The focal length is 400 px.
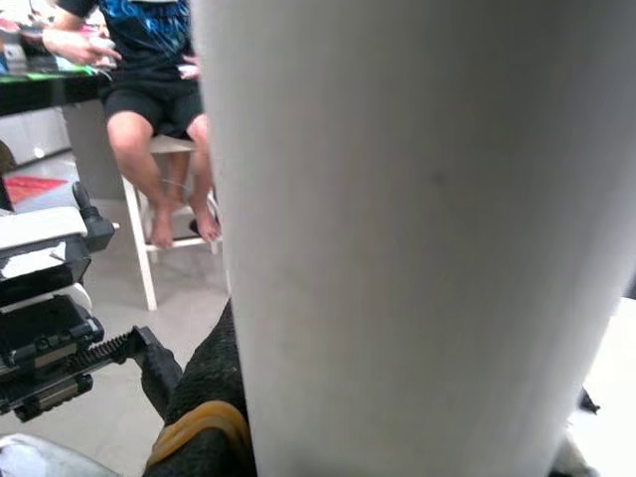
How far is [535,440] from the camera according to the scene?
6.1 centimetres

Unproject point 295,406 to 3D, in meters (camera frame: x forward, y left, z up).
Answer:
(0.061, 0.003, -0.026)

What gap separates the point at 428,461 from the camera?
2.38 inches

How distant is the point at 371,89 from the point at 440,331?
1.20 inches

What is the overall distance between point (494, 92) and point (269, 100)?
0.076 ft

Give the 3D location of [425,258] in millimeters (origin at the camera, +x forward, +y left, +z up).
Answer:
(46, -12, -3)

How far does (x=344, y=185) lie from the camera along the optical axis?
0.145 feet

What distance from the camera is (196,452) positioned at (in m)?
0.062

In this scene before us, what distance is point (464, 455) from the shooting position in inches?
2.37

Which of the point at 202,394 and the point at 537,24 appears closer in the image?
the point at 537,24

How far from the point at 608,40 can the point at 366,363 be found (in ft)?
0.145

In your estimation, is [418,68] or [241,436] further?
[241,436]

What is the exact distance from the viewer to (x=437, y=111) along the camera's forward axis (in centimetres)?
3.9

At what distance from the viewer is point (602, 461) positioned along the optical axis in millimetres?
64

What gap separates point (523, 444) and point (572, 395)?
1.1 centimetres

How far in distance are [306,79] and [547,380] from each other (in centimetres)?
5.0

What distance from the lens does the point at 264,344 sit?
0.059 metres

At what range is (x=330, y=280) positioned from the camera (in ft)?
0.162

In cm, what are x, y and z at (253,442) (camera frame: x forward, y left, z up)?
(6.6, 1.1, -3.4)
